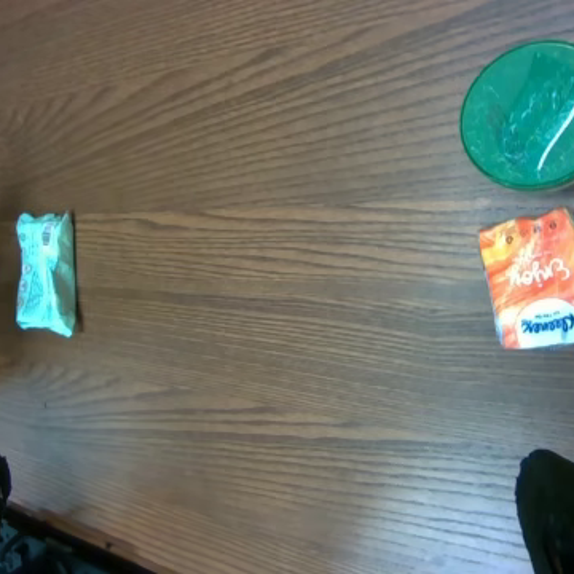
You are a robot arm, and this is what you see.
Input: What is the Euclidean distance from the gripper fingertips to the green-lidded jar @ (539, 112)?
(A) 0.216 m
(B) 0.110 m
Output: (A) 0.216 m
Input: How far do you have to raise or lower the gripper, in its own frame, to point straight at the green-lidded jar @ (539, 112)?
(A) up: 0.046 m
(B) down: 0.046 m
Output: (A) up: 0.046 m
